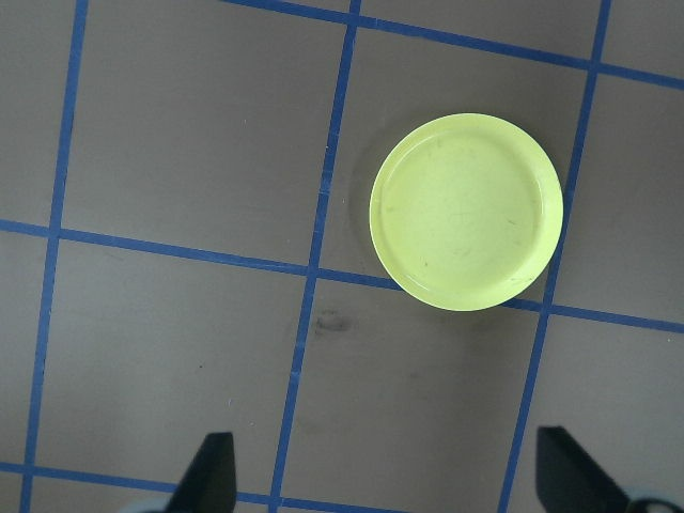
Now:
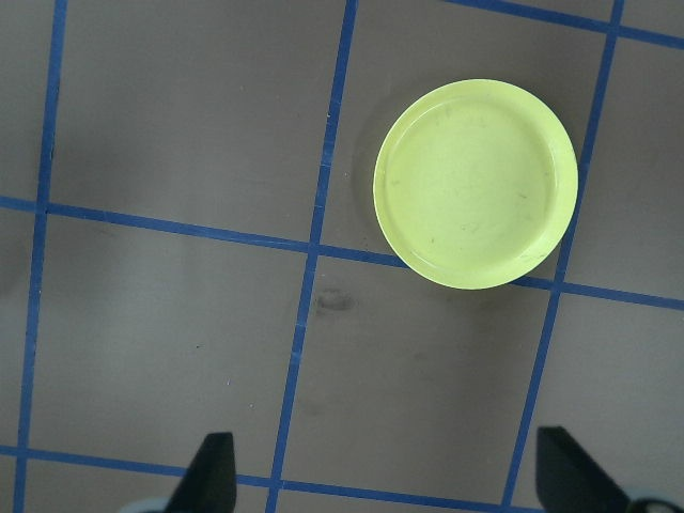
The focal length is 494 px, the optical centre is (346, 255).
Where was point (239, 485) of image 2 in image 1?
[239, 502]
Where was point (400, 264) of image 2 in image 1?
[395, 287]
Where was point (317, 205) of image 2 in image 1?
[316, 231]
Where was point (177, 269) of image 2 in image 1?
[182, 292]
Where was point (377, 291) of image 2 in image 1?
[373, 312]
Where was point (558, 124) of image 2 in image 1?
[543, 154]
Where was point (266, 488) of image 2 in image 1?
[265, 506]
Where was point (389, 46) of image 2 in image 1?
[384, 82]
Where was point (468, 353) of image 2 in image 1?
[461, 372]
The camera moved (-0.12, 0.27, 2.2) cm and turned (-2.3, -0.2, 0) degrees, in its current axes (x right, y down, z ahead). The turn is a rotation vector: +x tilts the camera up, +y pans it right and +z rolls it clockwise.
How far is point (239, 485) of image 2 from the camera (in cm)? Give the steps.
In image 1: (239, 502)
Lens distortion: small
Corrected for the turn = (239, 502) rotated by (2.3, 0.2, 0) degrees = (243, 478)
Disparity in y = 478 - 485 = -7 px, too small to triangulate
Estimated depth ≈ 48.9 cm
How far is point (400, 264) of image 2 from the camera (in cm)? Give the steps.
In image 1: (395, 287)
Lens distortion: small
Corrected for the turn = (395, 287) rotated by (2.3, 0.2, 0) degrees = (397, 267)
Disparity in x = 397 - 400 = -3 px, too small to triangulate
Estimated depth ≈ 46.3 cm
